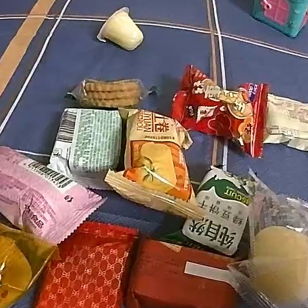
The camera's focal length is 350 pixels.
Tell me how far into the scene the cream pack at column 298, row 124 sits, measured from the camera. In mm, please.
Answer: 315 mm
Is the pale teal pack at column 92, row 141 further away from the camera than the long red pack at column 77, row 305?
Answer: yes
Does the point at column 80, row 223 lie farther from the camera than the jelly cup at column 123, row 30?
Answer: no
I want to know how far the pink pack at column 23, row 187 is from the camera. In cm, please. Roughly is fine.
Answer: 22 cm
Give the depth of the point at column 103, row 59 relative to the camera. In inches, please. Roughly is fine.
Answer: 14 in
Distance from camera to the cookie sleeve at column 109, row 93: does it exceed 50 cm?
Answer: no
